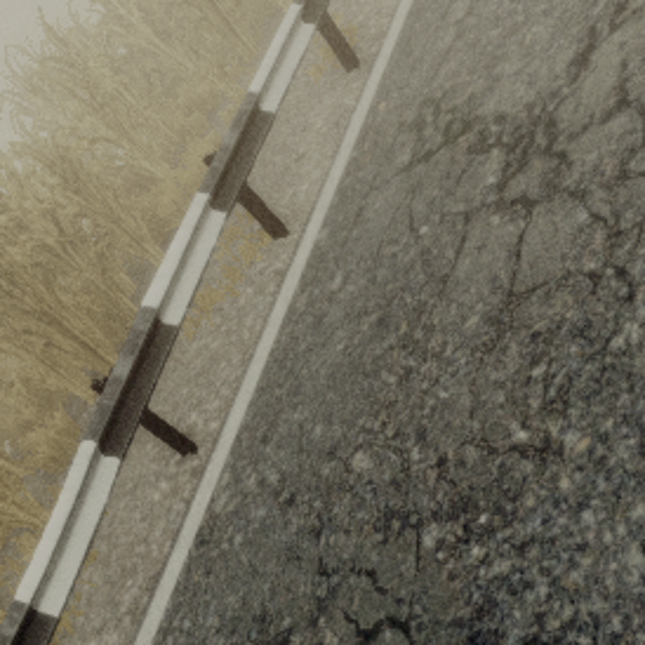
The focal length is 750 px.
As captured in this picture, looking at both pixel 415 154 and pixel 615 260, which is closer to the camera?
pixel 615 260

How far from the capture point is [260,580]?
3.81 metres

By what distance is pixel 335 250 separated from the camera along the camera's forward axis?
5382mm

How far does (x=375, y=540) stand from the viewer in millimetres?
3529

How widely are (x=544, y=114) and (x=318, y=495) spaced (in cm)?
263

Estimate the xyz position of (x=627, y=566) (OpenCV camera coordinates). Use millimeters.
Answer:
(1098, 900, 2779)

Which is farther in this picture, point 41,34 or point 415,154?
point 41,34

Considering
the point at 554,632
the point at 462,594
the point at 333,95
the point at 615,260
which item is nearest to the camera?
the point at 554,632

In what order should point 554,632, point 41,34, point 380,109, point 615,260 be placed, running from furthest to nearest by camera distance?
1. point 41,34
2. point 380,109
3. point 615,260
4. point 554,632

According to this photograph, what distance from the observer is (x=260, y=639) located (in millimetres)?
3559

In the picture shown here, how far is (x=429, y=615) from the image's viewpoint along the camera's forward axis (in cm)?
310

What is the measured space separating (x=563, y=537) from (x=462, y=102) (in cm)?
341

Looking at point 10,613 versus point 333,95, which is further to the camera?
point 333,95

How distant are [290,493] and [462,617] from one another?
134 centimetres

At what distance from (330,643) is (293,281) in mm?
2823

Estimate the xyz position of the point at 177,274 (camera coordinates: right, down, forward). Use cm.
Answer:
(-97, -30, 500)

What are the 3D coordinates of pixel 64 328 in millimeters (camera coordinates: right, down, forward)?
(-2130, 63, 6051)

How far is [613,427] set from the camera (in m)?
3.19

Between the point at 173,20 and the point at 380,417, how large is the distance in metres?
7.35

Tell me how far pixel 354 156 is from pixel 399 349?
7.41 feet

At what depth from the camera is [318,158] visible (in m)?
6.67

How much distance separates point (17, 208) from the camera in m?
6.08

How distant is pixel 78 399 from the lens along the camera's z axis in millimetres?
6759
